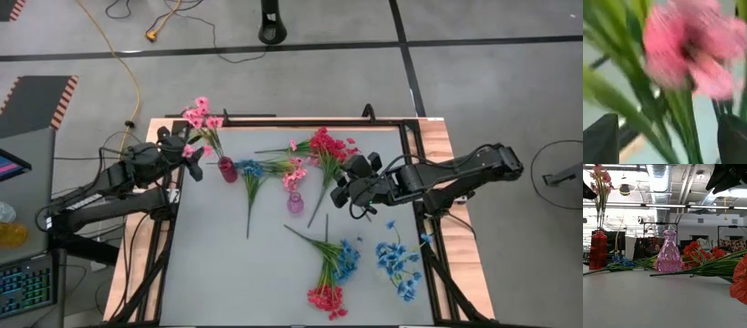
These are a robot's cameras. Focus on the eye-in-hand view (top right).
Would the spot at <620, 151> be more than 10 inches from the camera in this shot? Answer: yes
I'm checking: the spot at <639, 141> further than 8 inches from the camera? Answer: yes
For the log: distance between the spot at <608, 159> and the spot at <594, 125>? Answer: It comes to 0.6 inches.
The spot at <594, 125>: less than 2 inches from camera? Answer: no
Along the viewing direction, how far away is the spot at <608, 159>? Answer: Close to 3.3 inches.
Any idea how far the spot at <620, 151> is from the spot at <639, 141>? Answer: Around 1.2 inches.
